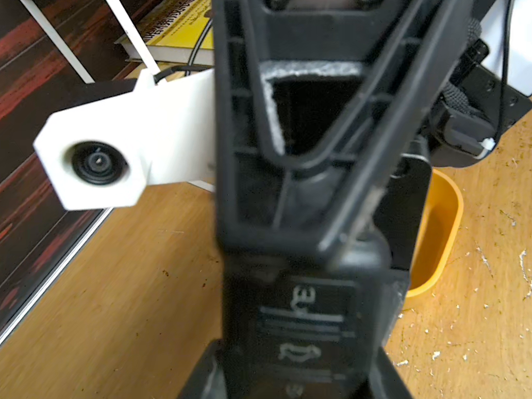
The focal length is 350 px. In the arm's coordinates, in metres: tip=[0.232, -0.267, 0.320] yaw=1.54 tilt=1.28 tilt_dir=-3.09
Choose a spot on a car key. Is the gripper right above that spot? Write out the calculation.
Car key: pixel (310, 326)
Where the gripper would land: (285, 352)
Error right in the picture ≈ 0.013 m
Error up in the picture ≈ -0.006 m, after correcting for the viewing angle (in raw pixels, the point is above the landing spot)
Picture right, in the arm's axes = (cos(yaw), sin(yaw)) = (cos(1.54), sin(1.54)) = (0.031, 1.000)
Picture up, in the arm's axes = (-sin(yaw), cos(yaw)) = (-1.000, 0.031)
Move = error right × picture right + error up × picture up = 0.013 × (0.031, 1.000) + (-0.006) × (-1.000, 0.031) = (0.006, 0.013) m
Target = tip + move = (0.232, -0.267) + (0.006, 0.013) = (0.238, -0.254) m
Length of the move = √(0.006² + 0.013²) = 0.014 m
Lined up (within 0.02 m)? 0.014 < 0.02, so yes
